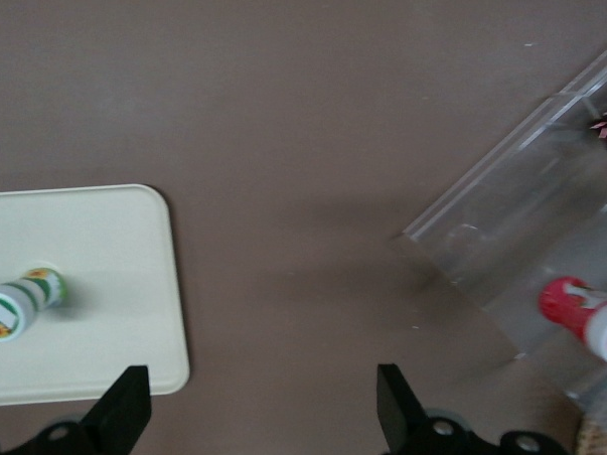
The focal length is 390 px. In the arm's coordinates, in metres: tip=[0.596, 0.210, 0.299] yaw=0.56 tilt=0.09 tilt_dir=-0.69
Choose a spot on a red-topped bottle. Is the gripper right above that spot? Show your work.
Red-topped bottle: at (567, 305)
Spot straight below the gripper: (274, 223)
Offset right in the picture ~ 0.272 m
Offset up in the picture ~ -0.062 m
Picture right, in the arm's axes = (cos(yaw), sin(yaw)) = (cos(0.56), sin(0.56)) = (0.847, 0.531)
Picture up, in the arm's axes = (-sin(yaw), cos(yaw)) = (-0.531, 0.847)
Move = offset right * picture right + offset up * picture up = 0.272 * (0.847, 0.531) + (-0.062) * (-0.531, 0.847) = (0.263, 0.092) m
Goal = tip + move = (0.596, 0.210) + (0.263, 0.092) = (0.859, 0.302) m
Distance to move = sqrt(0.263**2 + 0.092**2) = 0.279 m
Lined up (within 0.02 m)? 0.279 >= 0.02, so no
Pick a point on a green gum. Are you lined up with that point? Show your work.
Green gum: at (15, 303)
Spot straight below the gripper: (274, 223)
Offset right in the picture ~ -0.257 m
Offset up in the picture ~ -0.057 m
Picture right, in the arm's axes = (cos(yaw), sin(yaw)) = (cos(0.56), sin(0.56)) = (0.847, 0.531)
Picture up, in the arm's axes = (-sin(yaw), cos(yaw)) = (-0.531, 0.847)
Move = offset right * picture right + offset up * picture up = -0.257 * (0.847, 0.531) + (-0.057) * (-0.531, 0.847) = (-0.187, -0.185) m
Goal = tip + move = (0.596, 0.210) + (-0.187, -0.185) = (0.409, 0.025) m
Distance to move = sqrt((-0.187)**2 + (-0.185)**2) = 0.263 m
Lined up (within 0.02 m)? 0.263 >= 0.02, so no
